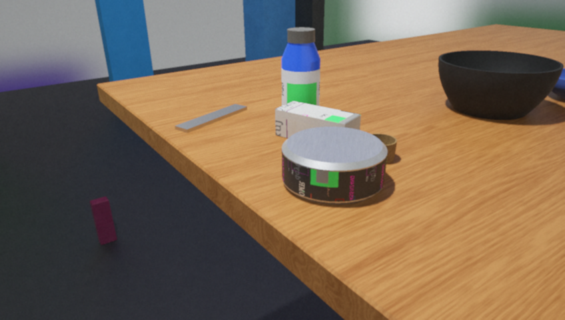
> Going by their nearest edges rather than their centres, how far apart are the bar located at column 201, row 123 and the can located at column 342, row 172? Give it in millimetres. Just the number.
146
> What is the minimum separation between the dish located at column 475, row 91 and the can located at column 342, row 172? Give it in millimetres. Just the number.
180
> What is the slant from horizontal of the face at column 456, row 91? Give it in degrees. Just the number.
67
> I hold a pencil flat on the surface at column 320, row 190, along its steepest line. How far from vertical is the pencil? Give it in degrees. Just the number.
0
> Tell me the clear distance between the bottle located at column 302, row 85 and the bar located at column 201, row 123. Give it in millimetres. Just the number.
55
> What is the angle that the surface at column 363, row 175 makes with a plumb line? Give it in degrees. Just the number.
0
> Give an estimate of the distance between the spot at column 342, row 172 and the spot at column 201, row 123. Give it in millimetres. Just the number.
228
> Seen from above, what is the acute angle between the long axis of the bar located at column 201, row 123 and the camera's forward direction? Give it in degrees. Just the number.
37
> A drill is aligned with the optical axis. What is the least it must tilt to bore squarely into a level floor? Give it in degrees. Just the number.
65
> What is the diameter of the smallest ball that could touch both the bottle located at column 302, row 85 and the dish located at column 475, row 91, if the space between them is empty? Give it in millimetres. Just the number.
149
